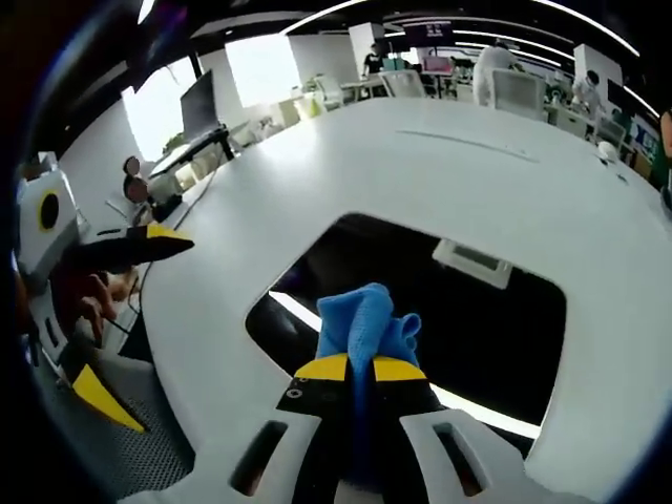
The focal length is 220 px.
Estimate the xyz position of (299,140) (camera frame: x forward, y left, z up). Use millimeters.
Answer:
(513, 133, 307)

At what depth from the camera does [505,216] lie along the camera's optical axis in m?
0.19

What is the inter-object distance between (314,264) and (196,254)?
0.19 metres

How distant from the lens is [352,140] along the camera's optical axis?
42.1 centimetres

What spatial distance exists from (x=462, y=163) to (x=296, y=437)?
35.6 centimetres

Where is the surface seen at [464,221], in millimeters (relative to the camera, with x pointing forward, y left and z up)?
(198, -114, 36)

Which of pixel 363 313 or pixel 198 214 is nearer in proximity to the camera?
pixel 363 313

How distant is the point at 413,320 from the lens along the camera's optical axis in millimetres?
118

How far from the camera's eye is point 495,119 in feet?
1.56

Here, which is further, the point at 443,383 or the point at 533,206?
the point at 533,206

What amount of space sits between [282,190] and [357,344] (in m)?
0.28

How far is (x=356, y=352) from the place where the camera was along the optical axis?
10.0 centimetres

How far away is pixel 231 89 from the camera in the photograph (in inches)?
124.59

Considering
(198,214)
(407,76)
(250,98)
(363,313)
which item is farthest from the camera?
(250,98)

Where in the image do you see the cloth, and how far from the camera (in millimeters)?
[362, 320], 110 millimeters

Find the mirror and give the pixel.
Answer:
(483, 327)

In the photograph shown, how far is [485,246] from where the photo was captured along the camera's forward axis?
173 millimetres

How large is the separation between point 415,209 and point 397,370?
175mm

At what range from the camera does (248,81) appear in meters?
3.29
